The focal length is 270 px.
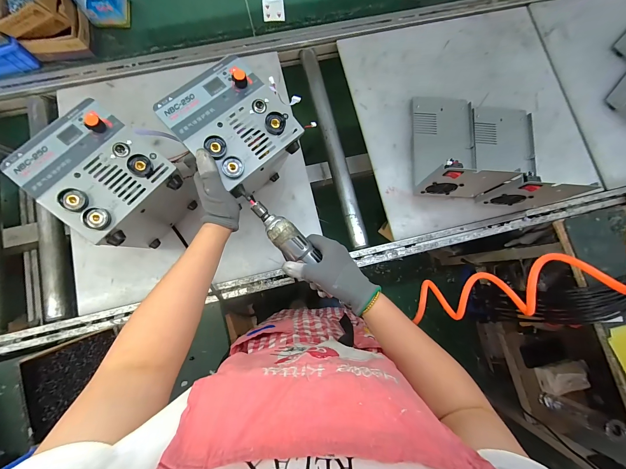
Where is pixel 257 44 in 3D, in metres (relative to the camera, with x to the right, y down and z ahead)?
(-0.155, -0.529, 0.759)

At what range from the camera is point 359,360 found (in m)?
0.307

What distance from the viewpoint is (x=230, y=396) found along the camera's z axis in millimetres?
235

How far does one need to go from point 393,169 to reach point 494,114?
0.316 meters

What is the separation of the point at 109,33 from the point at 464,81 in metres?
0.985

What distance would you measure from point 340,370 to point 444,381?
17.5cm

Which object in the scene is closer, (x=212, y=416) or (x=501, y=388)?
(x=212, y=416)

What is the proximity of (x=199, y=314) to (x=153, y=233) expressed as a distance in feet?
1.092

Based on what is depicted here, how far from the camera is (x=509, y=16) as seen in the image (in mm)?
793

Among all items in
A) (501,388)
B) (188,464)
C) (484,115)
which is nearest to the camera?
(188,464)

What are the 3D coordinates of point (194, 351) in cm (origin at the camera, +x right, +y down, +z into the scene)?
(-26.7, 26.4, 61.5)

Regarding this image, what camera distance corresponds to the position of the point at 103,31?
2.417 ft

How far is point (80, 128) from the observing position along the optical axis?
399 mm

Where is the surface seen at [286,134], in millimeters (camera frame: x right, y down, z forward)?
(-41, -156, 427)

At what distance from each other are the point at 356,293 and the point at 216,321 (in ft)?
1.286

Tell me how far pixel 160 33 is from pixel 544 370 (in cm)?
170.1

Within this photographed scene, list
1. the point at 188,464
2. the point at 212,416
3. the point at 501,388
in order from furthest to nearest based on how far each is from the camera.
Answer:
the point at 501,388
the point at 212,416
the point at 188,464

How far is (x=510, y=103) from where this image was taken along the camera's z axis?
73.9cm

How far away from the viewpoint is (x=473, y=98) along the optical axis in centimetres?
75.4

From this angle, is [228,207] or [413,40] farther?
[413,40]

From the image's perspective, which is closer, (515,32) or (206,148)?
(206,148)

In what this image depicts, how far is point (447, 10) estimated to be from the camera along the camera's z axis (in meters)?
0.797

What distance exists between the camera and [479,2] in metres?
0.804
